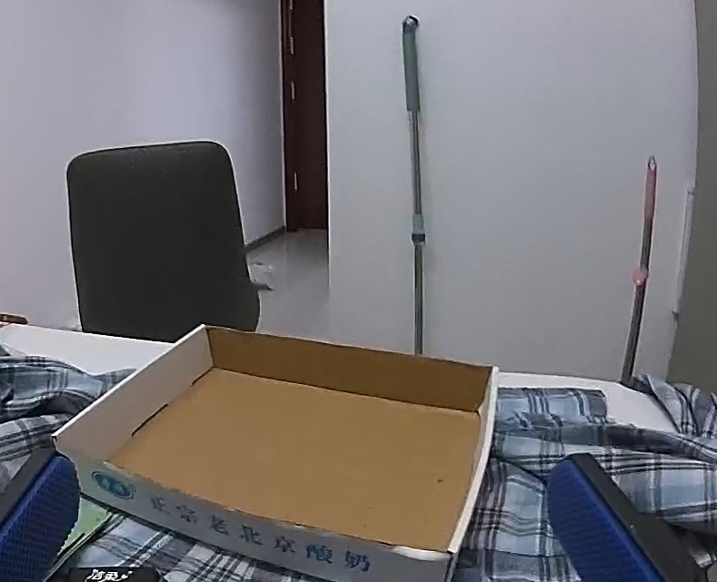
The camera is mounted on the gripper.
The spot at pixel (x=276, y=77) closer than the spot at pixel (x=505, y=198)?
nope
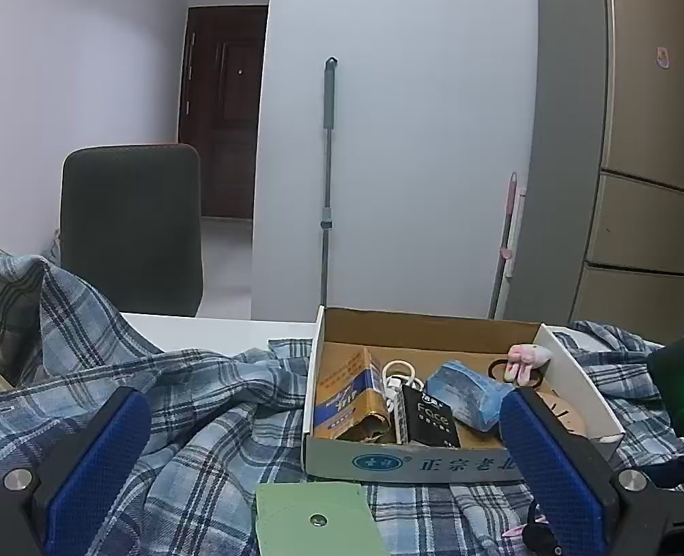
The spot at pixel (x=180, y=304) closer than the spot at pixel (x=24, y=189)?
yep
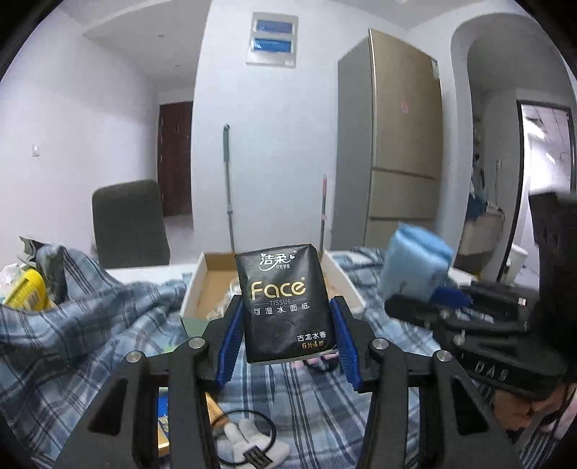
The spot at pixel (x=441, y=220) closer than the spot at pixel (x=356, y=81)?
nope
